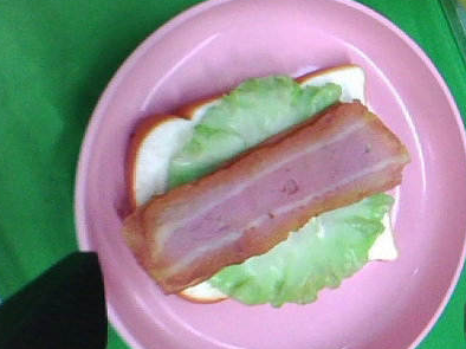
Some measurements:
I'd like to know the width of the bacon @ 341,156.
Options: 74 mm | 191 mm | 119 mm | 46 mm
46 mm
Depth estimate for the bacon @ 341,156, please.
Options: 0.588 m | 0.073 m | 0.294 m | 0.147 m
0.294 m
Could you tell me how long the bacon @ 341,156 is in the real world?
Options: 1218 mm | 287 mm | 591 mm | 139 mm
139 mm
